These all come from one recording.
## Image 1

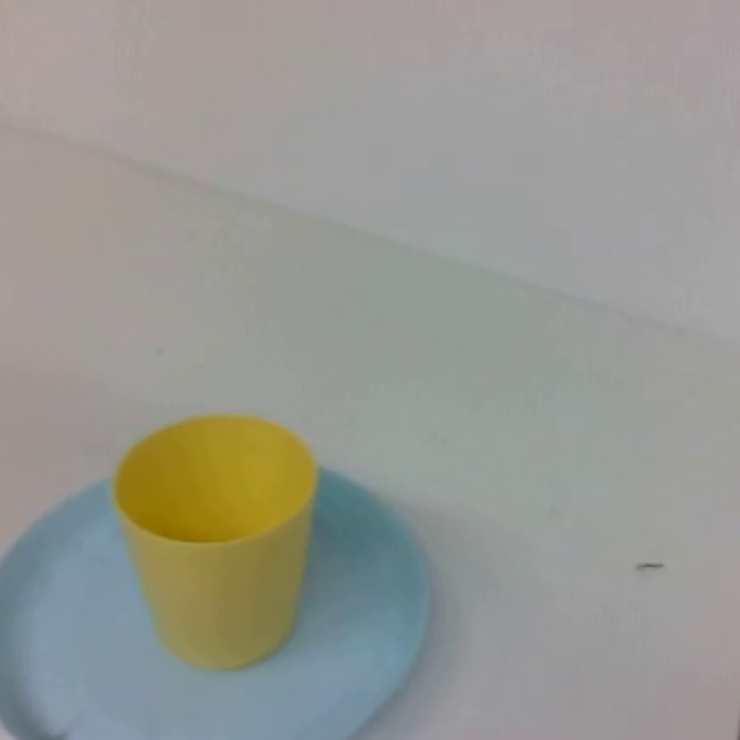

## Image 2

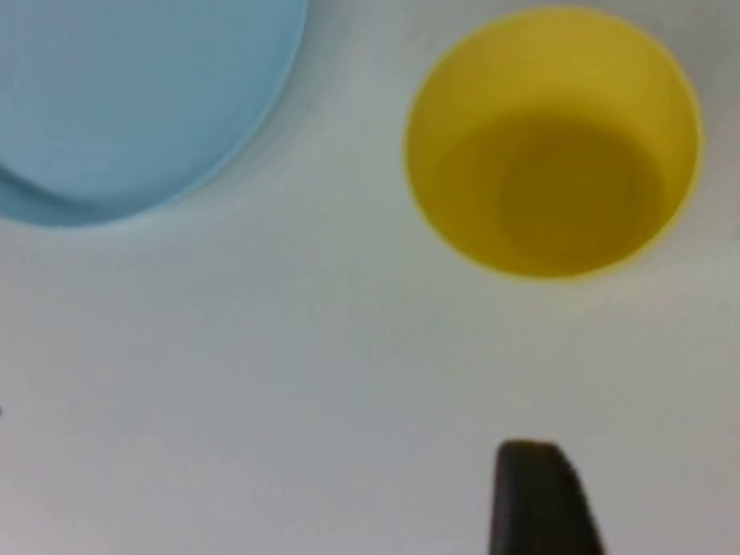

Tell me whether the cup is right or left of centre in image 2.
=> Right
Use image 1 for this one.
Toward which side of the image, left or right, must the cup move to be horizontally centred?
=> Right
